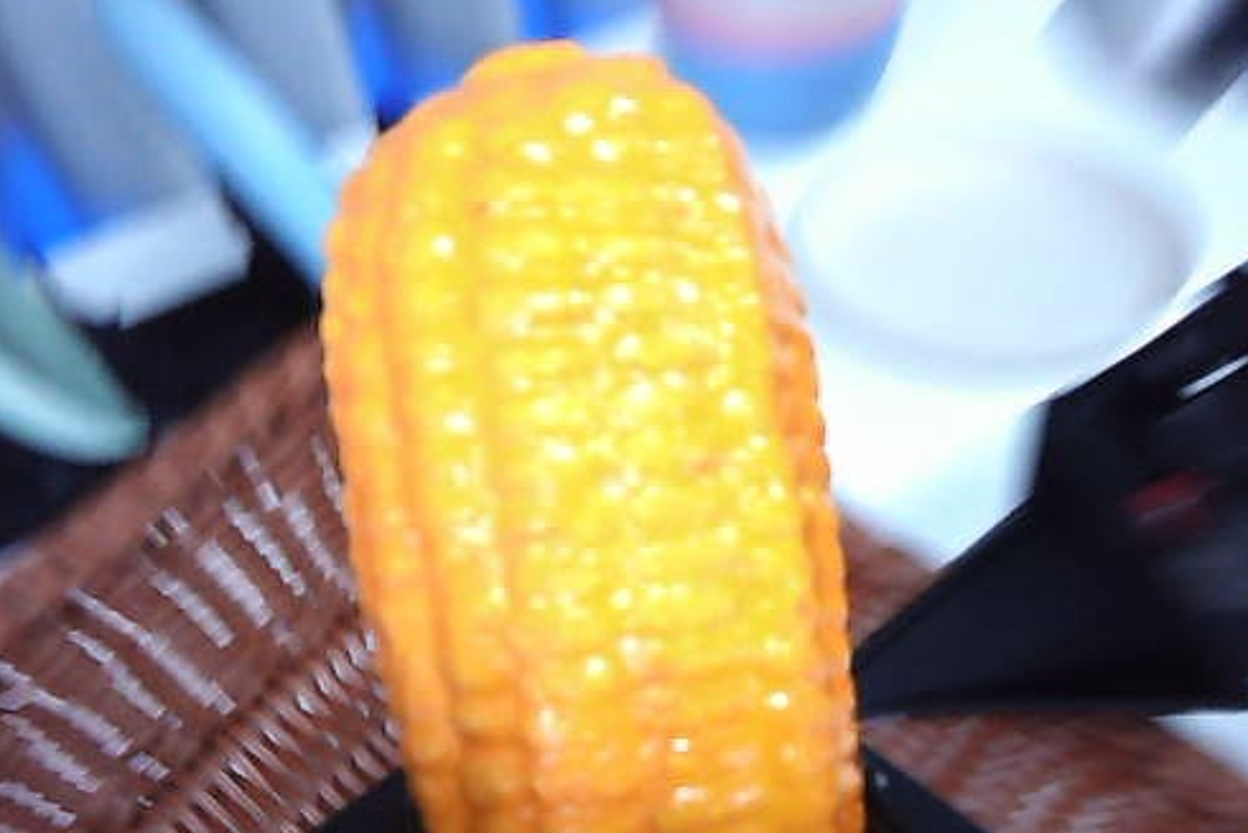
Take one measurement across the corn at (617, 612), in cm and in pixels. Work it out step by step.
Actual span ≈ 4.2 cm
Edge pixels: (381, 645), (843, 581)
Span in the image = sqrt((843 - 381)^2 + (645 - 581)^2) = 466 px
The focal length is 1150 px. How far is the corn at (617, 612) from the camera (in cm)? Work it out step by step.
Distance from the camera = focal length * actual span / span in the image = 1150 * 4.2 / 466 = 10.4 cm
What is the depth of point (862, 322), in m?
0.591
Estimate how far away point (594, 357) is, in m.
0.094
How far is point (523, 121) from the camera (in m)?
0.098
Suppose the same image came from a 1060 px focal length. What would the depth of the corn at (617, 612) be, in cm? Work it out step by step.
Distance from the camera = focal length * actual span / span in the image = 1060 * 4.2 / 466 = 9.6 cm
